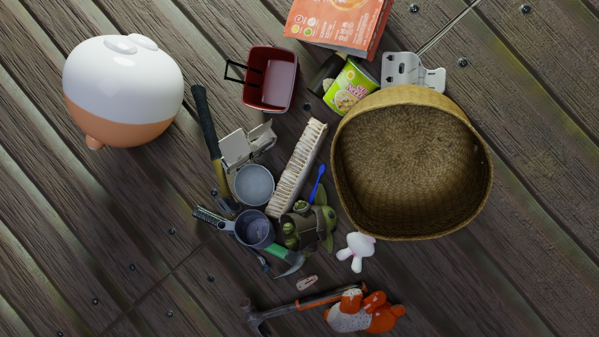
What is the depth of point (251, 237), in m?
1.080
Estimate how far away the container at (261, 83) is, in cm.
96.8
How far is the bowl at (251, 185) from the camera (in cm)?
108.4
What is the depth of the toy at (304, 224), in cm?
101.6
